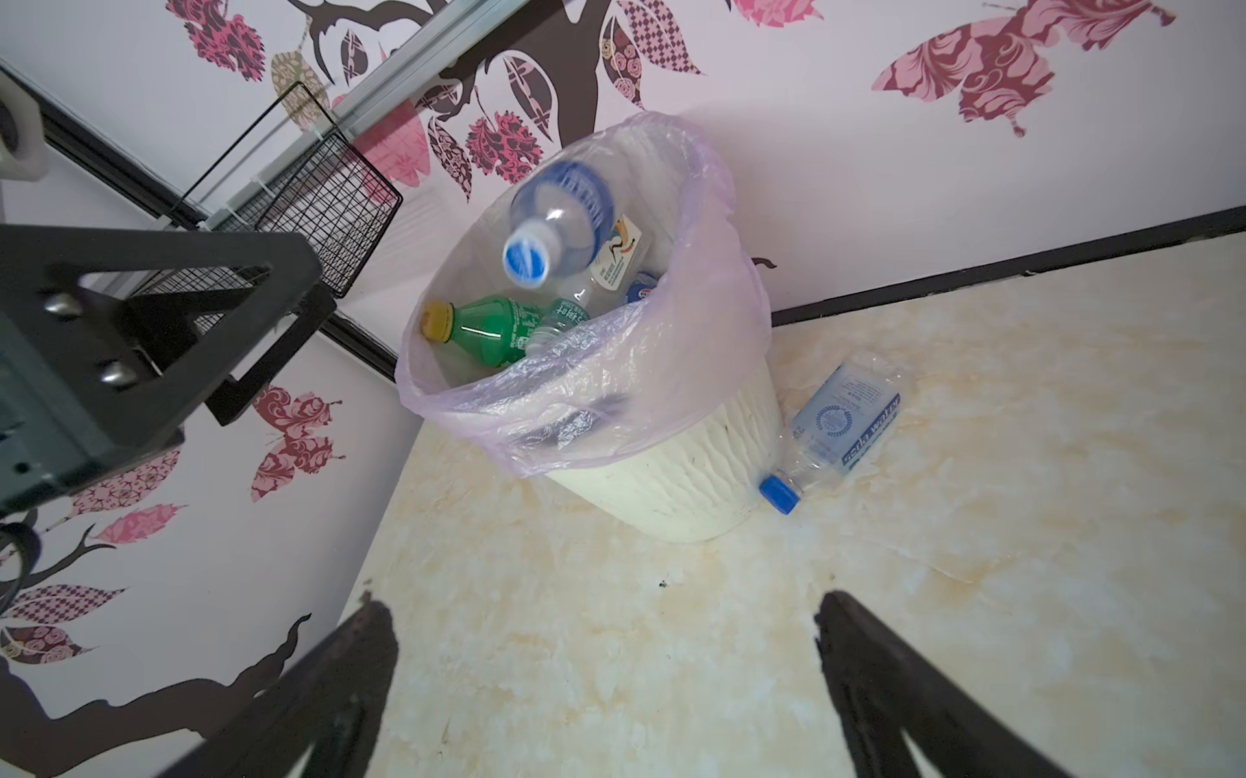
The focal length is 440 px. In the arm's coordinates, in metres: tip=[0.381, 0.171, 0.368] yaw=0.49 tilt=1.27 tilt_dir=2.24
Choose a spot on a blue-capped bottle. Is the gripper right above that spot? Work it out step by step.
Blue-capped bottle: at (858, 400)
Where the gripper would land: (843, 747)
Error right in the picture ≈ 0.100 m
Error up in the picture ≈ 0.217 m
Picture right, in the arm's axes = (cos(yaw), sin(yaw)) = (cos(0.49), sin(0.49)) = (0.882, 0.471)
Picture up, in the arm's axes = (-sin(yaw), cos(yaw)) = (-0.471, 0.882)
Move = error right · picture right + error up · picture up = 0.100 · (0.882, 0.471) + 0.217 · (-0.471, 0.882) = (-0.014, 0.238) m
Goal = tip + move = (0.381, 0.171) + (-0.014, 0.238) = (0.367, 0.409) m
Distance to move = √((-0.014)² + 0.238²) = 0.238 m
Lined up (within 0.02 m)? 0.238 ≥ 0.02, so no
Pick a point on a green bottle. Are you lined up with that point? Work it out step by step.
Green bottle: at (490, 328)
Where the gripper would land: (843, 747)
Error right in the picture ≈ -0.160 m
Error up in the picture ≈ 0.257 m
Picture right, in the arm's axes = (cos(yaw), sin(yaw)) = (cos(0.49), sin(0.49)) = (0.882, 0.471)
Picture up, in the arm's axes = (-sin(yaw), cos(yaw)) = (-0.471, 0.882)
Move = error right · picture right + error up · picture up = -0.160 · (0.882, 0.471) + 0.257 · (-0.471, 0.882) = (-0.262, 0.151) m
Goal = tip + move = (0.381, 0.171) + (-0.262, 0.151) = (0.119, 0.322) m
Distance to move = √((-0.262)² + 0.151²) = 0.302 m
Lined up (within 0.02 m)? 0.302 ≥ 0.02, so no
